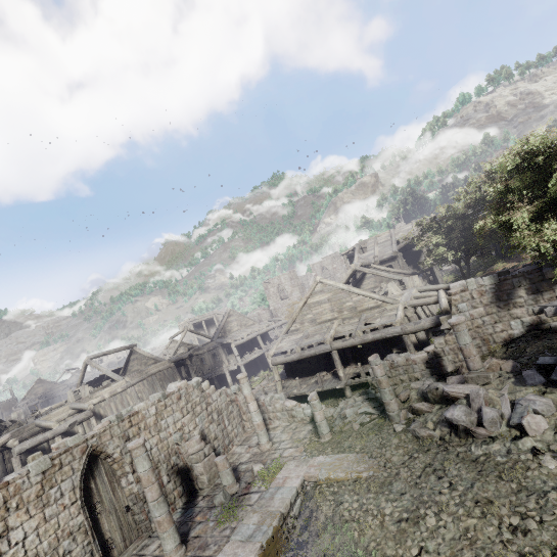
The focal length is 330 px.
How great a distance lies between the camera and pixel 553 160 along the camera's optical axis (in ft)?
42.6

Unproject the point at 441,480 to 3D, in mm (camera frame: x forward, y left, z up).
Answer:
(9642, -4699, -5929)

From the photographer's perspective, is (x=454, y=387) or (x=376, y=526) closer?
(x=376, y=526)

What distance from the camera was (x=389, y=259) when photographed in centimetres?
3703

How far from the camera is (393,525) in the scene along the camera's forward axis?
8957 mm

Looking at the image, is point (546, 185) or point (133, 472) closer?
point (133, 472)

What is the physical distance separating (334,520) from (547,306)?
993 cm

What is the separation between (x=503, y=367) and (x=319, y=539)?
8.82 meters

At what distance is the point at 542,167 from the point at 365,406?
12468 millimetres

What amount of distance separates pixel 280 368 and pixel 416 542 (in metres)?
32.1

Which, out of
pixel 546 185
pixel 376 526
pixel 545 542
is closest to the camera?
pixel 545 542

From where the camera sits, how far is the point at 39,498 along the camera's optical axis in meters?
9.85

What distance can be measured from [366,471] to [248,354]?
26.2 m

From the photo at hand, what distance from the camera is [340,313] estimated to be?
72.2 ft

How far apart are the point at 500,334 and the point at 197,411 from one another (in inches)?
576

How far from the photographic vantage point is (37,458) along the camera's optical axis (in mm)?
10622

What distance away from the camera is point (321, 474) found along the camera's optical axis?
12.2m

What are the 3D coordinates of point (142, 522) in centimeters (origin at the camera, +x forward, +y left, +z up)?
(1235, 536, -965)

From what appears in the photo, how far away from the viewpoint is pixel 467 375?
12387mm

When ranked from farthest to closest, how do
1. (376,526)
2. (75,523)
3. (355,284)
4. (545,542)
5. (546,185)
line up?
(355,284)
(546,185)
(75,523)
(376,526)
(545,542)

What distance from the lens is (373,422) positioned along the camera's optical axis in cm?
1467

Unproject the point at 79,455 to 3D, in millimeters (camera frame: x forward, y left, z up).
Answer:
(11307, 7230, -6442)

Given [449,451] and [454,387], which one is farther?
[454,387]
